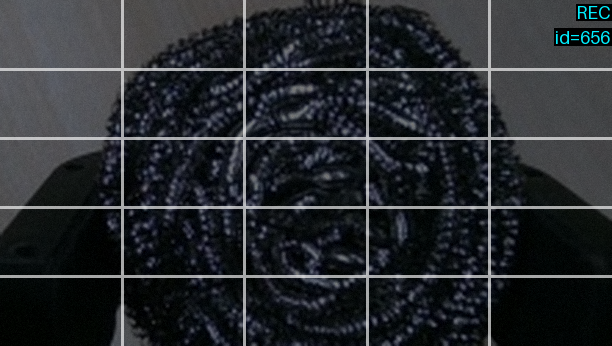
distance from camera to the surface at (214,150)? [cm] The depth is 6.4 cm.
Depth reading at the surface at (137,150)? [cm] That's 6.6 cm.
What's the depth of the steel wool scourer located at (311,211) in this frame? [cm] Depth: 6.4 cm.
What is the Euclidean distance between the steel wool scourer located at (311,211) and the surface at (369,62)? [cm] About 1.7 cm apart.
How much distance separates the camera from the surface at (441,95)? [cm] 6.6 cm, roughly.
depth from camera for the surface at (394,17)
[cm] I'd say 6.7 cm.
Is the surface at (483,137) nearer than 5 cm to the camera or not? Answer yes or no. no
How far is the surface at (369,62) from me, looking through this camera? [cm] The depth is 6.5 cm.
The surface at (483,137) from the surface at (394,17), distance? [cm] Somewhere around 1.6 cm.
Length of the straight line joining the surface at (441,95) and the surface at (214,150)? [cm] Around 2.5 cm.
